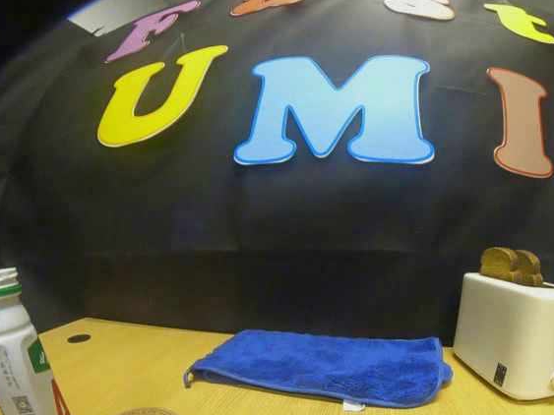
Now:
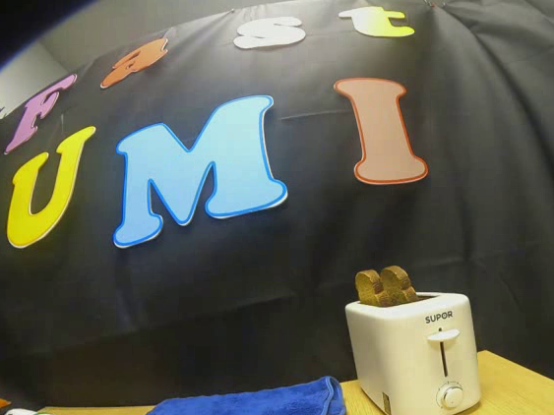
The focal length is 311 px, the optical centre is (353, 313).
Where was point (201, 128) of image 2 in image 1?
[352, 71]
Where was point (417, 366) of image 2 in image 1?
[545, 345]
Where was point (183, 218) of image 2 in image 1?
[320, 150]
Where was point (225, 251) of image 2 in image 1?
[356, 193]
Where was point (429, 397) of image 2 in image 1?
[543, 376]
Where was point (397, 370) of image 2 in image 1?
[526, 344]
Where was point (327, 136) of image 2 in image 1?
[473, 113]
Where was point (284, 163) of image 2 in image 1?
[433, 127]
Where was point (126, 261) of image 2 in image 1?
[242, 178]
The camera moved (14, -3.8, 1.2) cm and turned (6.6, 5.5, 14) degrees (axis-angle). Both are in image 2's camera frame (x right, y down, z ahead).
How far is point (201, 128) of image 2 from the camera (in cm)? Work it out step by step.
Match in image 1: (352, 71)
Lens distortion: too large to triangulate
Depth by eye: about 48.3 cm
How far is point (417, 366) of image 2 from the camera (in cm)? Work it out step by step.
Match in image 1: (545, 345)
Lens distortion: too large to triangulate
Depth by eye: about 33.3 cm
